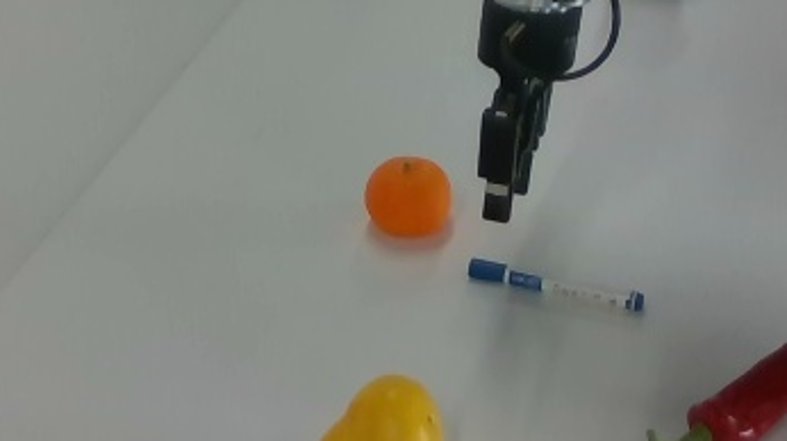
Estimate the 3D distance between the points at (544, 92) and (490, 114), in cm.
7.7
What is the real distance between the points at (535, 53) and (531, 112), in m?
0.053
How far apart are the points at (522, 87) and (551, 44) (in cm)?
3.9
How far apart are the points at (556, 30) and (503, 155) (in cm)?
9.9
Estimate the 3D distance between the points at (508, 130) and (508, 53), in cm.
5.9
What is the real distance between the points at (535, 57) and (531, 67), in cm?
0.8
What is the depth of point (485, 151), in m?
1.041
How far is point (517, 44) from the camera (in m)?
1.025
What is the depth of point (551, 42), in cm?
102.3
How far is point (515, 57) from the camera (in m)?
1.030
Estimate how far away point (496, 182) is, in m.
1.071
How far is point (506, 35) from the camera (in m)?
1.028
